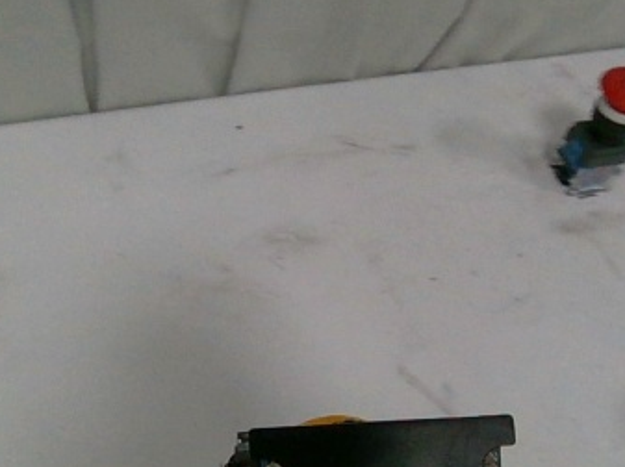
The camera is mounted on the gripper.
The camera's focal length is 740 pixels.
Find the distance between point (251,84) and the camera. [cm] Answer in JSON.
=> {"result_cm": 49.0}
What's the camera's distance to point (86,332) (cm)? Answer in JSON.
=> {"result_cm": 37.0}
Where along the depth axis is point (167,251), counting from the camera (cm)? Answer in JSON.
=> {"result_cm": 41.0}
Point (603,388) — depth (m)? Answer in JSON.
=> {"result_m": 0.391}
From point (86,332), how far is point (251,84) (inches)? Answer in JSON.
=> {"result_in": 8.0}
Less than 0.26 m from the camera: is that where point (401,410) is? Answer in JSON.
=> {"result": false}
